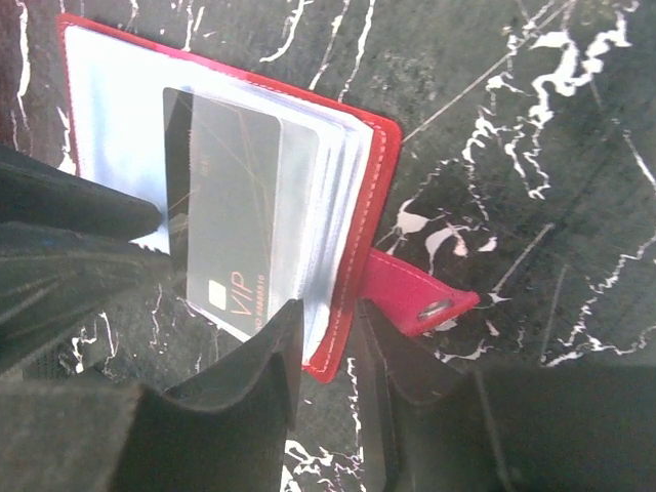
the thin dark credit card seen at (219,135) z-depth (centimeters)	15.0
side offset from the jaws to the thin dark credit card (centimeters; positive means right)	-3.6
